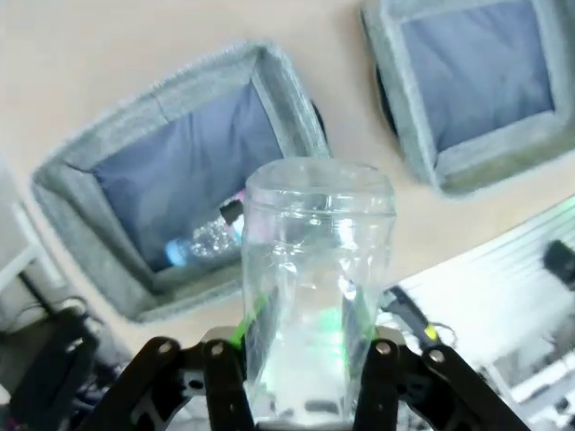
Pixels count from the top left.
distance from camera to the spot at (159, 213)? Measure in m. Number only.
0.378
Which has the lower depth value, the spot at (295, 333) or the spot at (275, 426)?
spot at (275, 426)
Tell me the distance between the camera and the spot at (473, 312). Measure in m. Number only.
0.652
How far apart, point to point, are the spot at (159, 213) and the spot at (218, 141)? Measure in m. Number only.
0.111
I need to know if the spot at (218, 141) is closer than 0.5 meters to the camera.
yes
